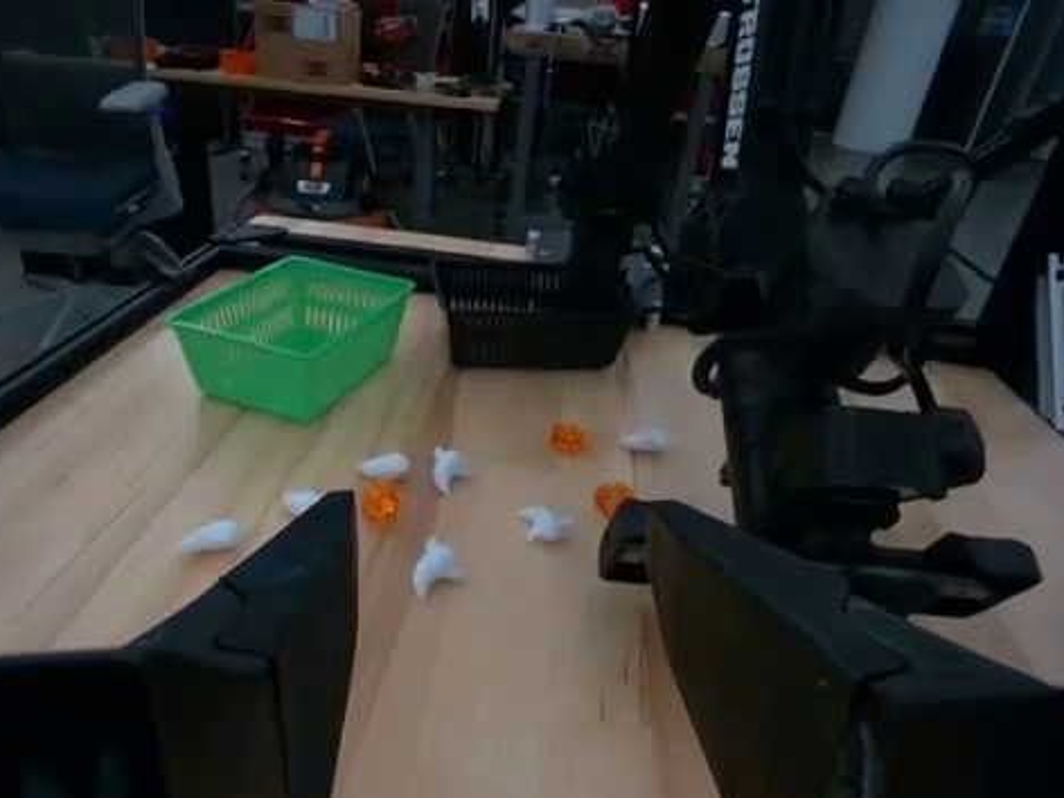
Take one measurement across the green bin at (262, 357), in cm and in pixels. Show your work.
True span: about 14.4 cm
Opposite edges: (183, 309), (387, 360)
Span in the image = sqrt((387 - 183)^2 + (360 - 309)^2) = 210 px
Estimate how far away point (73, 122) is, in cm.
210.9
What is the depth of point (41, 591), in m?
0.335
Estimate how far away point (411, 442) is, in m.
0.469
